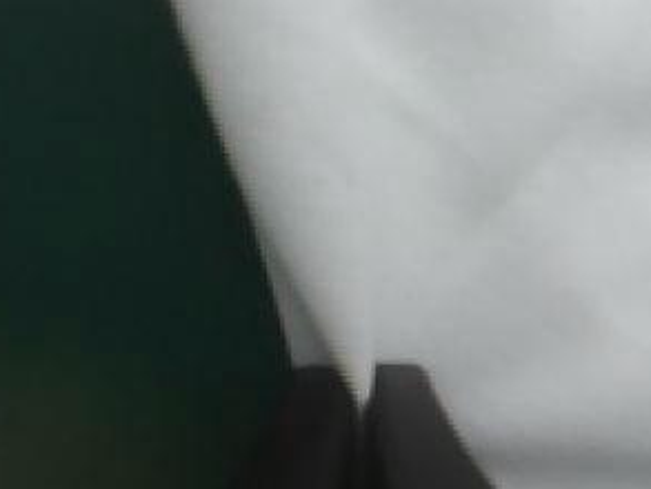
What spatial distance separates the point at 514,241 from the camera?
124 millimetres

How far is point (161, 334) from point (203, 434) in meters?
0.013

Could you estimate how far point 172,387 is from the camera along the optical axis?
12.7cm

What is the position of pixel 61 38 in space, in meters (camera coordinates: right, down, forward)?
(-0.029, -0.022, 0.119)

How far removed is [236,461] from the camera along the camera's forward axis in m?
0.129

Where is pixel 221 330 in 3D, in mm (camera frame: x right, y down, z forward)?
(-12, 10, 126)

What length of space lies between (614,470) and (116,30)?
75 millimetres

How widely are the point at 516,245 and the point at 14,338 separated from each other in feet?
0.188

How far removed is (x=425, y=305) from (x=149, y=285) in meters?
0.031

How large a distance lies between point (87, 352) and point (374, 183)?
37 millimetres

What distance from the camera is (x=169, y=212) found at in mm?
123

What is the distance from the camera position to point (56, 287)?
0.409 ft

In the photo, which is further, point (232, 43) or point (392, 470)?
point (232, 43)

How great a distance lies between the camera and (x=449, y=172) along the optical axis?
12.4 centimetres

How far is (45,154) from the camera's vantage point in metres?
0.121

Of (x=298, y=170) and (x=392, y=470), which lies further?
(x=298, y=170)

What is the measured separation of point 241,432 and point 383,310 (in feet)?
0.071

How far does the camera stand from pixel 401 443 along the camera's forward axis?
3.88 inches

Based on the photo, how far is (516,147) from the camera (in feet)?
0.404

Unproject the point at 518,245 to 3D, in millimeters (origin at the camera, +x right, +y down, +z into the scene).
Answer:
(22, 0, 124)
